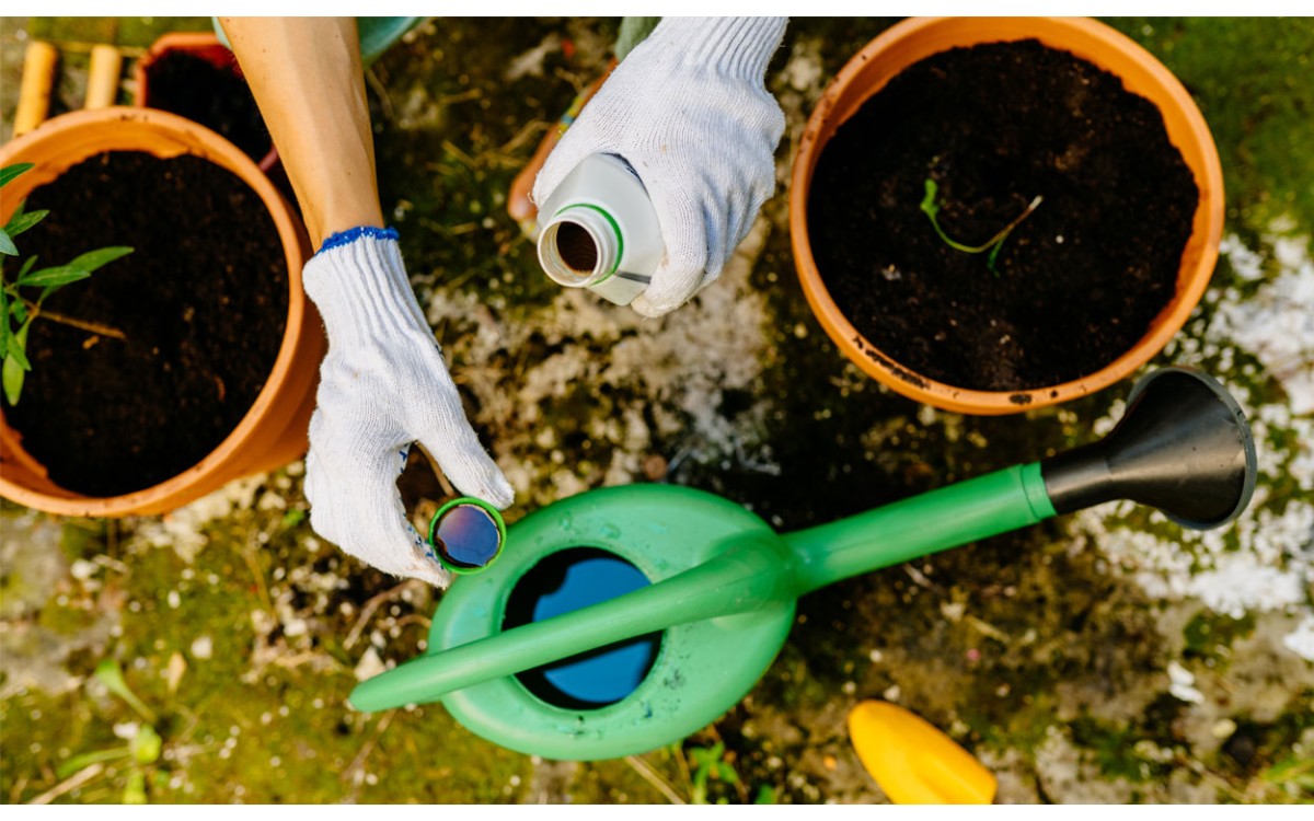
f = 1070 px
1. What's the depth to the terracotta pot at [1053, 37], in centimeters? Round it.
approx. 70 centimeters
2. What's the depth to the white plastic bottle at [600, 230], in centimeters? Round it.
approx. 52 centimeters
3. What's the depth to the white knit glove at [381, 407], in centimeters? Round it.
approx. 60 centimeters
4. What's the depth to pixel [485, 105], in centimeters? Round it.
approx. 83 centimeters
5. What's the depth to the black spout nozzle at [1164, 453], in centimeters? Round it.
approx. 62 centimeters
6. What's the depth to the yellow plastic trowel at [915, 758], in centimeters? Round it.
approx. 74 centimeters
